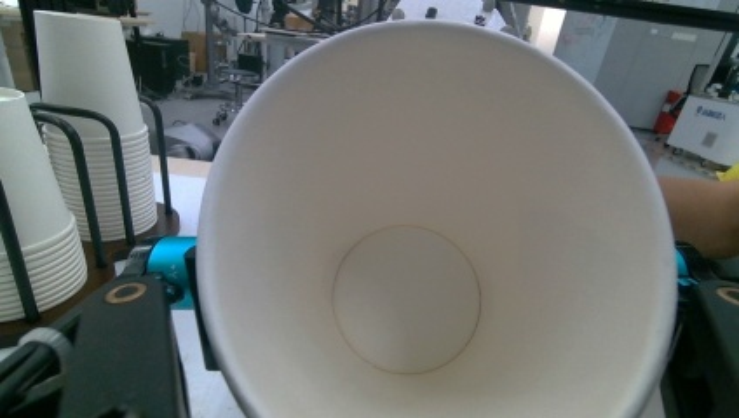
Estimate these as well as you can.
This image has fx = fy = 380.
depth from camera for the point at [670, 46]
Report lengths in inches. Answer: About 157.8in.
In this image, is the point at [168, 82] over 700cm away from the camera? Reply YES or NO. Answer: NO.
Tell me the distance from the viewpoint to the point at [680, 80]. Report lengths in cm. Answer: About 411.4cm.
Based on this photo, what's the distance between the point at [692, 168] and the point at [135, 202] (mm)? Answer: About 4436mm.
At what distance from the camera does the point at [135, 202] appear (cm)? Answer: About 34.0cm.
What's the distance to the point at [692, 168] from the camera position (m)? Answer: About 3.428m.
